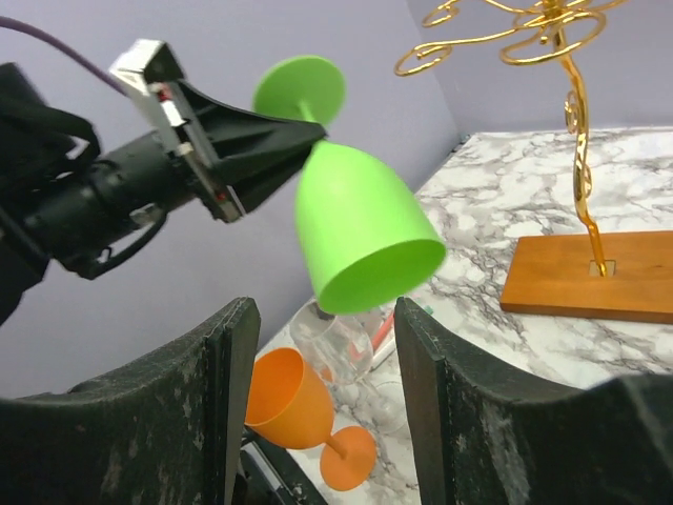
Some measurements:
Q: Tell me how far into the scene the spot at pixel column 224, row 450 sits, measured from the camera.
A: The camera is 10.5cm from the spot at pixel column 224, row 450.
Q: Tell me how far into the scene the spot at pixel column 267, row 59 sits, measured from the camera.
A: The camera is 66.1cm from the spot at pixel column 267, row 59.
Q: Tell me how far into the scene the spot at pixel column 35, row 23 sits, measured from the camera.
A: The camera is 49.3cm from the spot at pixel column 35, row 23.
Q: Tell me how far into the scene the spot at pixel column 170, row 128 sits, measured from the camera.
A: The camera is 26.6cm from the spot at pixel column 170, row 128.
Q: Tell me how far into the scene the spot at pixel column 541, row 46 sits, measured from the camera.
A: The camera is 67.9cm from the spot at pixel column 541, row 46.
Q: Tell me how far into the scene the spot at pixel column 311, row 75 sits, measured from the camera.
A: The camera is 29.6cm from the spot at pixel column 311, row 75.
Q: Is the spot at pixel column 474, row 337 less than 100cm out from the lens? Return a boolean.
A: true
